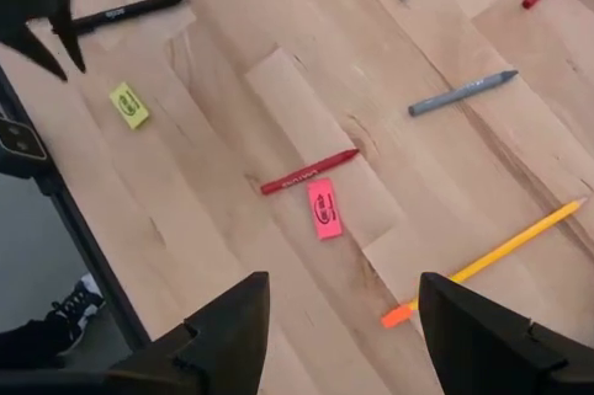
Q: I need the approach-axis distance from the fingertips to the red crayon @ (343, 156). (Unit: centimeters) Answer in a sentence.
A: Only counting the approach direction, the red crayon @ (343, 156) is forward of the fingertip plane by 23.4 cm.
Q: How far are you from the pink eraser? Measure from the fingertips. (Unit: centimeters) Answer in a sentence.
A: The separation between the fingertips and the pink eraser measures 22.7 cm.
